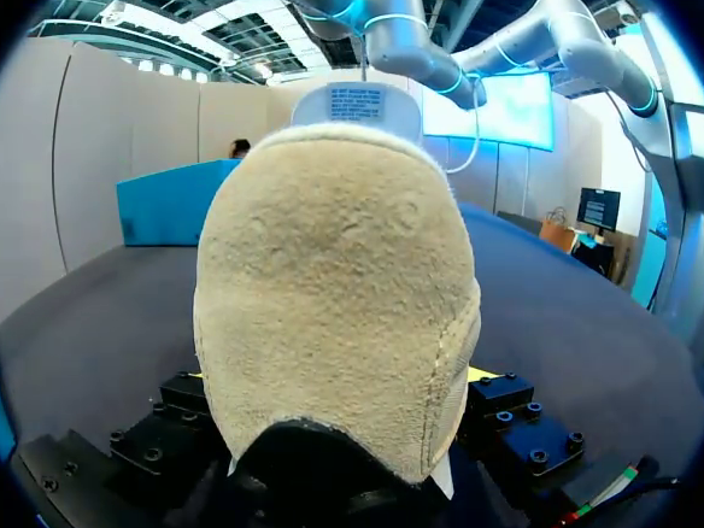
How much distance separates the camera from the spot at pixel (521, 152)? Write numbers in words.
sixty-one inches
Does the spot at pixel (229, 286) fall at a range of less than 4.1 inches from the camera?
yes
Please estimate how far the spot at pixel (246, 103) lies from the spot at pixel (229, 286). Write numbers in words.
one hundred twelve inches
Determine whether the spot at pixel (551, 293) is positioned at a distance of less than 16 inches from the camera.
yes
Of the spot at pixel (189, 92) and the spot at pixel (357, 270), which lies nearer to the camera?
the spot at pixel (357, 270)
